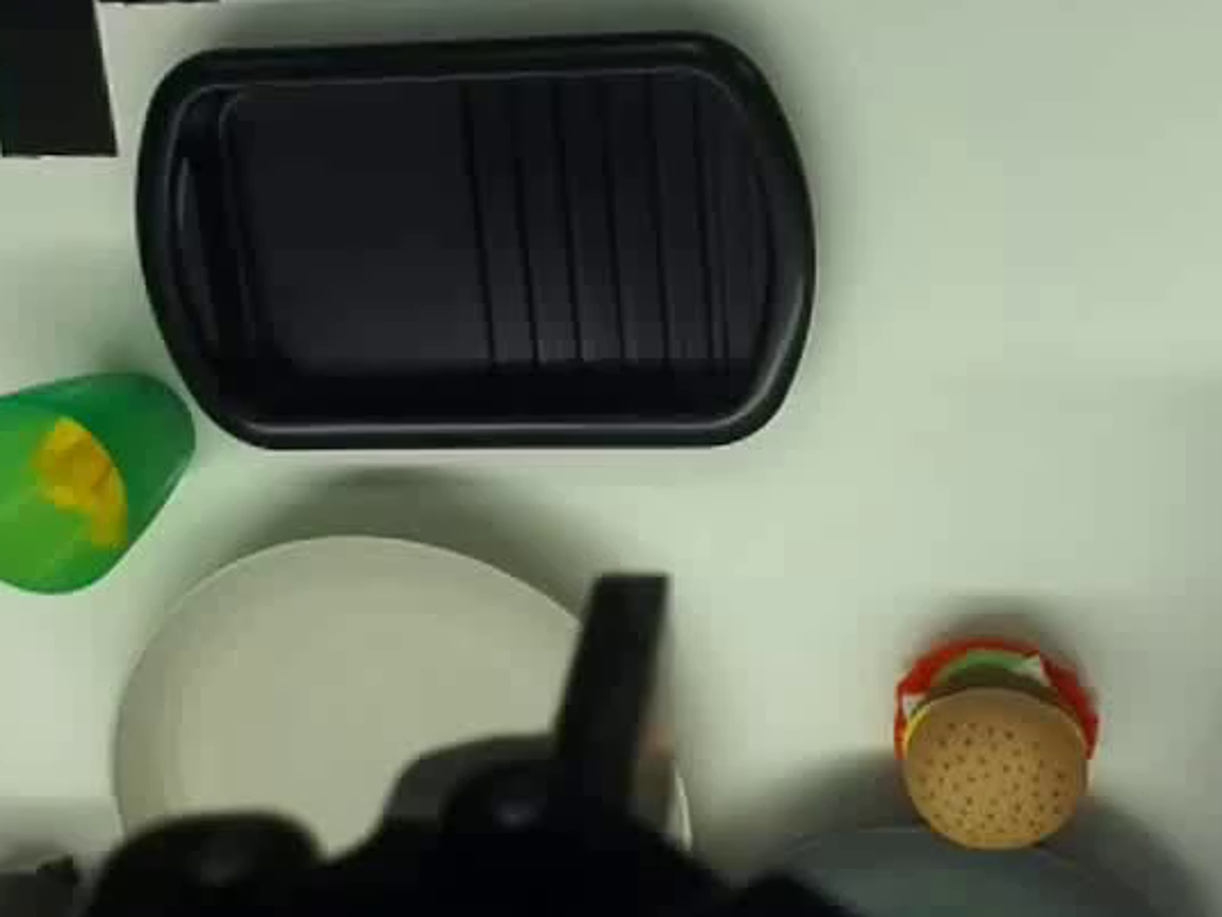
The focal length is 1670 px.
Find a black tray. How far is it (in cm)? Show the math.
Pixel: (475, 233)
Edges: (140, 243), (812, 238)
Size in the image = √((812 − 140)² + (243 − 238)²) = 672 px
Actual size ≈ 25.5 cm
Distance = focal length × actual size / size in the image = 1670 × 25.5 / 672 = 63.4 cm
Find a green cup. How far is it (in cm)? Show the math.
Pixel: (60, 461)
Edges: (49, 383), (89, 582)
Size in the image = √((89 − 49)² + (582 − 383)²) = 203 px
Actual size ≈ 7.9 cm
Distance = focal length × actual size / size in the image = 1670 × 7.9 / 203 = 65.0 cm
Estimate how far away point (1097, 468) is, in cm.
63.9
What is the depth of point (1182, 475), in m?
0.64
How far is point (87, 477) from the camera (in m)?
0.64
